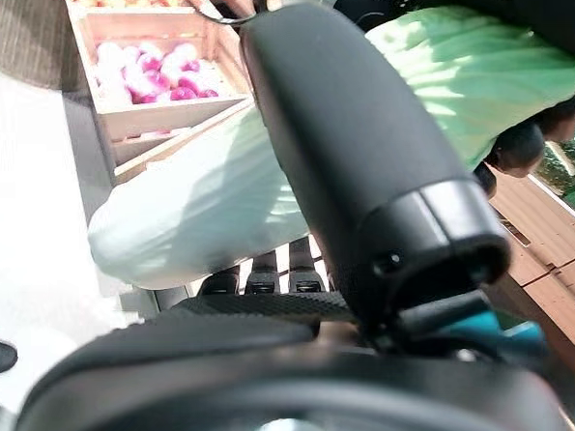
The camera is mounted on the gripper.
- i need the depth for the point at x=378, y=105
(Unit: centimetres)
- 6.0 centimetres
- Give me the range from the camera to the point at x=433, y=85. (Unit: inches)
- 3.9 inches
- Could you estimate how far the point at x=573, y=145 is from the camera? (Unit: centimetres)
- 32.7 centimetres
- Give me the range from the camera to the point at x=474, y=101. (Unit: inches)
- 3.8 inches
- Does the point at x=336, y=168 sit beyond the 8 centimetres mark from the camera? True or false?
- false
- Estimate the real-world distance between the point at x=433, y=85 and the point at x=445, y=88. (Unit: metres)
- 0.004 metres
